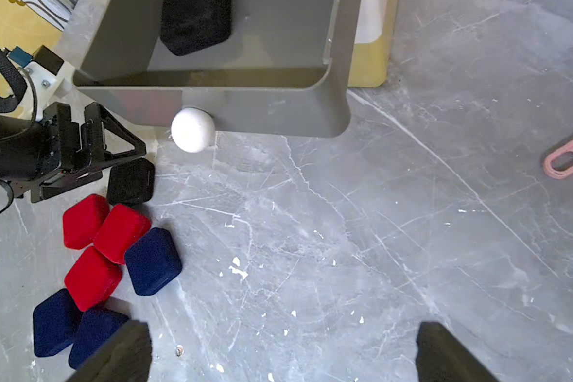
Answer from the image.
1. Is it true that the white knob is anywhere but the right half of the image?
yes
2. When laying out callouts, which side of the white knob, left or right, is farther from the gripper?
left
